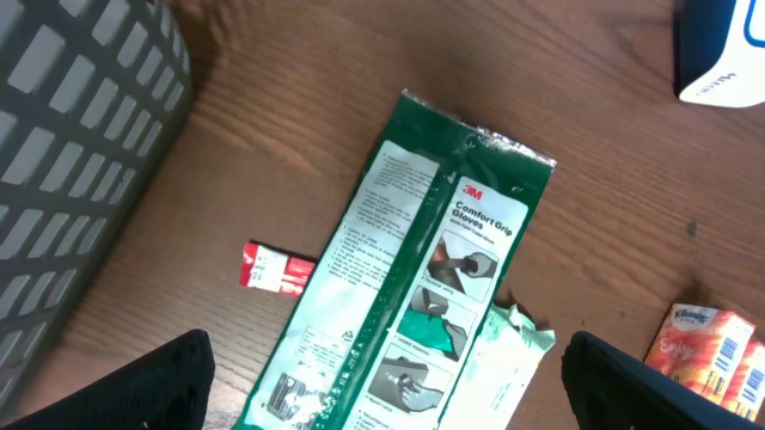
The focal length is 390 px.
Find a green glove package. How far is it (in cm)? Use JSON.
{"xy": [362, 372], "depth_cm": 28.3}
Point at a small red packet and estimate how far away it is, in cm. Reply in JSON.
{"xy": [277, 270], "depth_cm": 30.4}
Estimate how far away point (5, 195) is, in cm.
15.9
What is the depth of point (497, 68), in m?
0.354
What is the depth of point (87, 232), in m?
0.235
